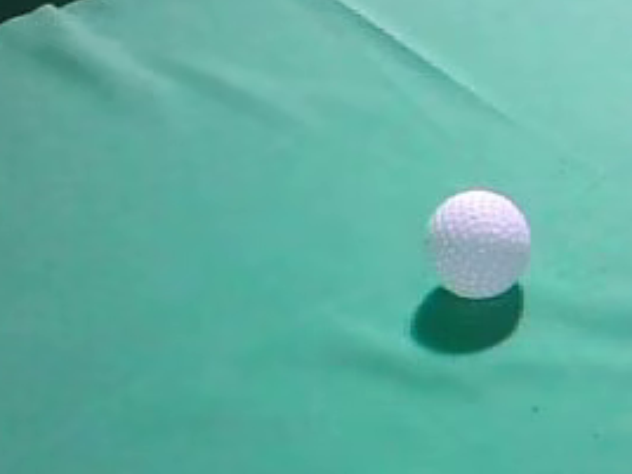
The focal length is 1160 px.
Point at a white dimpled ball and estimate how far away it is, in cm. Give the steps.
Location: (479, 229)
Endpoints: (479, 189), (479, 298)
Apparent size = 298 - 189 = 109 px
Actual size ≈ 3.9 cm
Depth = focal length * actual size / apparent size = 1160 * 3.9 / 109 = 41.5 cm
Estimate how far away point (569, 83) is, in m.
0.55
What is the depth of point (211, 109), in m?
0.57
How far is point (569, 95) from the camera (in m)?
0.54
